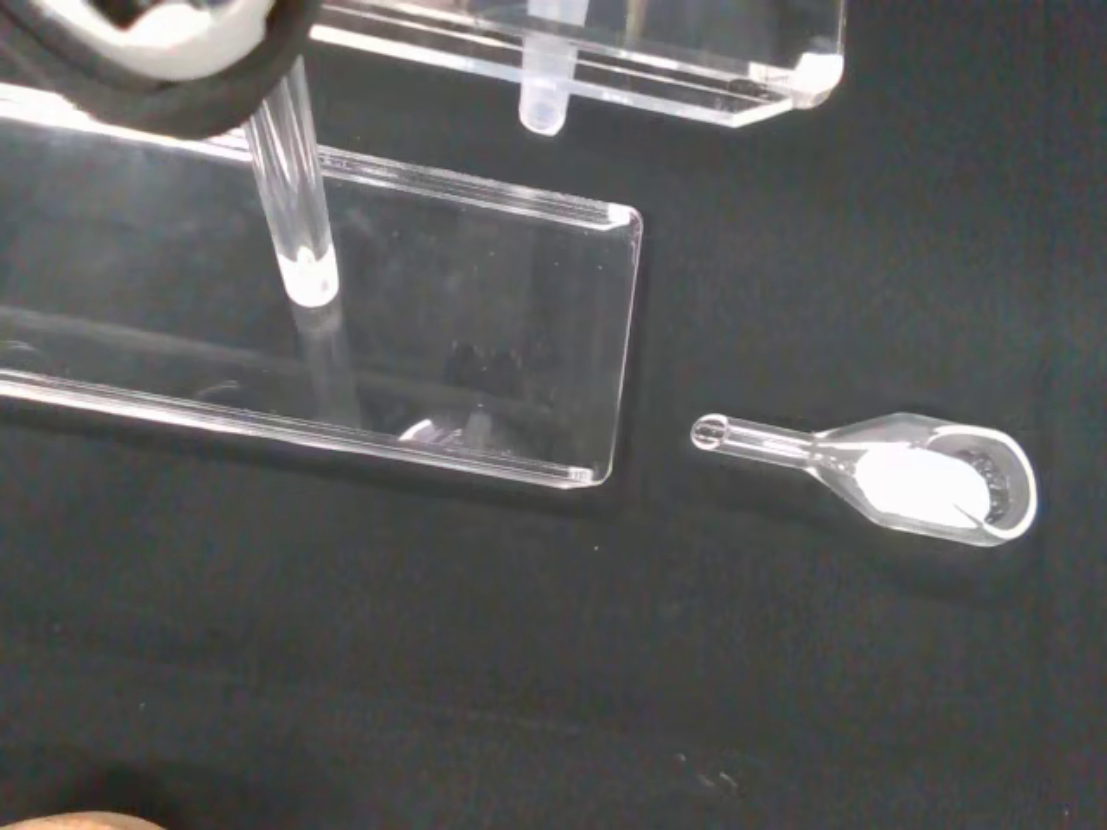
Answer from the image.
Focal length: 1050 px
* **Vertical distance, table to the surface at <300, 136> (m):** 0.094
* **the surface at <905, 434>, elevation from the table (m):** 0.016
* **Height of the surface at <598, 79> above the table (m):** 0.180
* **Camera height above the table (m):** 0.310
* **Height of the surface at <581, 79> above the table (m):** 0.179
